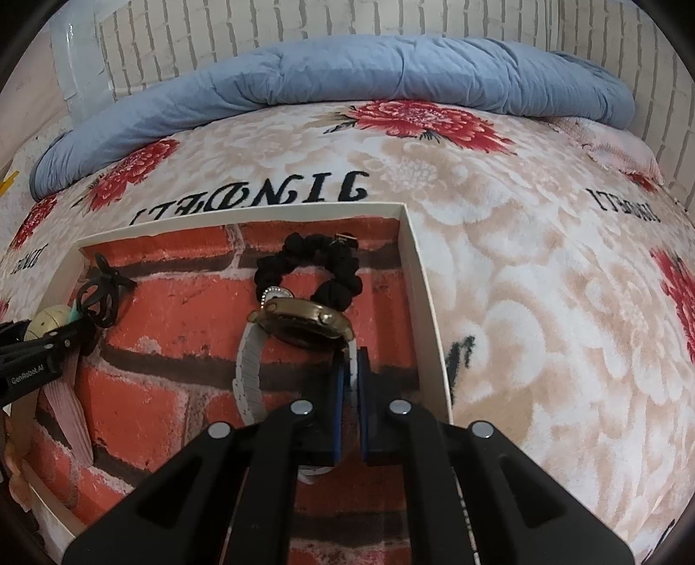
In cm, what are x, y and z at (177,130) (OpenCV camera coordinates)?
(-38.7, -34.9, 43.8)

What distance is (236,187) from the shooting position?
242 mm

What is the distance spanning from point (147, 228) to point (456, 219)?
255 millimetres

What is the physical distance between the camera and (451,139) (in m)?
0.303

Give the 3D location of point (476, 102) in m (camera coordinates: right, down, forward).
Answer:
(0.273, -0.389, 0.424)

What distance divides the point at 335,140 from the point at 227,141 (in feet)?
0.588

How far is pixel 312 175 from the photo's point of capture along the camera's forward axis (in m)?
0.248

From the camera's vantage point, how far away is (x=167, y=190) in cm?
26.5

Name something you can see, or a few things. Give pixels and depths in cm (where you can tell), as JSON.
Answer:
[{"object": "white brick-pattern wall", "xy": [304, 26]}, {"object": "black scrunchie", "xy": [308, 270], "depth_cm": 17.2}, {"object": "gold-cased wristwatch", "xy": [304, 321], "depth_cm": 11.2}]

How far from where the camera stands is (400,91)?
42.2cm

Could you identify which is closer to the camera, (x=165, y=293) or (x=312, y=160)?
(x=165, y=293)

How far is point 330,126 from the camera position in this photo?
34.6 cm

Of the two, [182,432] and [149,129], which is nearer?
[182,432]

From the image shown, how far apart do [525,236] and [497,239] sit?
28mm

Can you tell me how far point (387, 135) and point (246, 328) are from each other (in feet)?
0.953

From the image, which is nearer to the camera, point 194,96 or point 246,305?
point 246,305

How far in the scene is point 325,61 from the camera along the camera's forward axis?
0.393 meters

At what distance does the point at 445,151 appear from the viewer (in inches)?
10.05
